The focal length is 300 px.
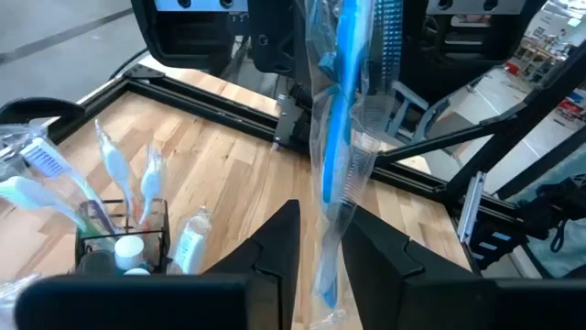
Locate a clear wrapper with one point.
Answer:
(334, 128)

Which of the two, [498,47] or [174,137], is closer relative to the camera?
[498,47]

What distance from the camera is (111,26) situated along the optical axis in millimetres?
2463

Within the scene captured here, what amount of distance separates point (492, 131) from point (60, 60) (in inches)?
94.89

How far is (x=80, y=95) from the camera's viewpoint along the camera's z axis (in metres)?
1.725

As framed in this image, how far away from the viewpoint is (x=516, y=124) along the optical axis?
54.1cm

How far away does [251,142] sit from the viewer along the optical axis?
599 mm

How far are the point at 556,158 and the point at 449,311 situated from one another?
309.3 cm

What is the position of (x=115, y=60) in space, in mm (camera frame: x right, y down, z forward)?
(-1300, -781, 2133)

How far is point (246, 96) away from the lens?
28.14 inches

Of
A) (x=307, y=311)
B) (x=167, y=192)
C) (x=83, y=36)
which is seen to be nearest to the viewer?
(x=307, y=311)

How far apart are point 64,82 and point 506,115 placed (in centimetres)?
219.1

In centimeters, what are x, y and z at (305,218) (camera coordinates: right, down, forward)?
(1.8, 8.5, 49.8)

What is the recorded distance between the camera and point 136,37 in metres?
2.489

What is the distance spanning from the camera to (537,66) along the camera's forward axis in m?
3.931

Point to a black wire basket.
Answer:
[120, 228]

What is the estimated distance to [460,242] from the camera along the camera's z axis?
0.600 metres

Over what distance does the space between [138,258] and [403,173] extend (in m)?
0.594

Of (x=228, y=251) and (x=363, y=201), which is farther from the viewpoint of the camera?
(x=363, y=201)
